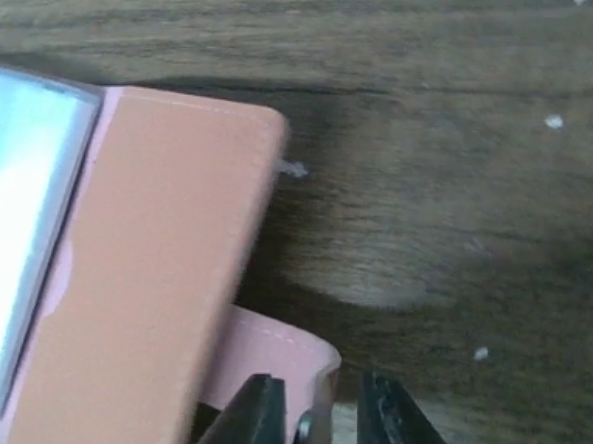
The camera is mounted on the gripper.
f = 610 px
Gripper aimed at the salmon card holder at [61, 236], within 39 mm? no
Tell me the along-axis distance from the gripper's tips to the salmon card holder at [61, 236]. 6.1 cm
